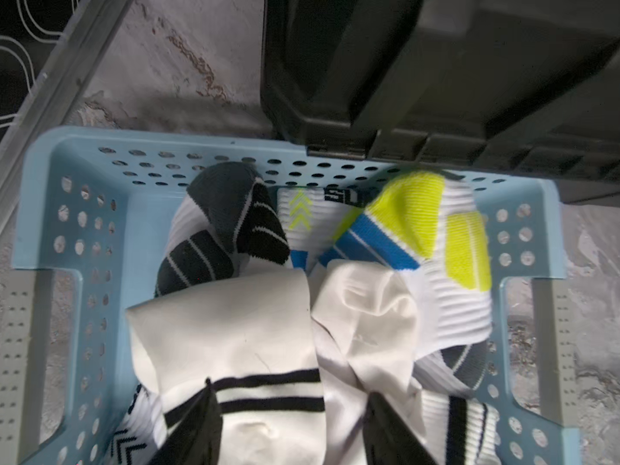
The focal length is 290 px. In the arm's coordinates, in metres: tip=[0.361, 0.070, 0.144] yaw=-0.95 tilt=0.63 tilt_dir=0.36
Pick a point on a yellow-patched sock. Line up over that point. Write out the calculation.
Yellow-patched sock: at (414, 216)
Spot straight below the gripper: (277, 372)
Offset right in the picture ≈ 0.076 m
Offset up in the picture ≈ 0.074 m
Picture right, in the arm's axes = (cos(yaw), sin(yaw)) = (cos(-0.95), sin(-0.95)) = (0.582, -0.813)
Picture up, in the arm's axes = (-sin(yaw), cos(yaw)) = (0.813, 0.582)
Move = offset right · picture right + offset up · picture up = 0.076 · (0.582, -0.813) + 0.074 · (0.813, 0.582) = (0.104, -0.019) m
Goal = tip + move = (0.361, 0.070) + (0.104, -0.019) = (0.465, 0.051) m
Distance to move = √(0.104² + (-0.019)²) = 0.106 m
Already lined up (within 0.02 m)? 0.106 ≥ 0.02, so no
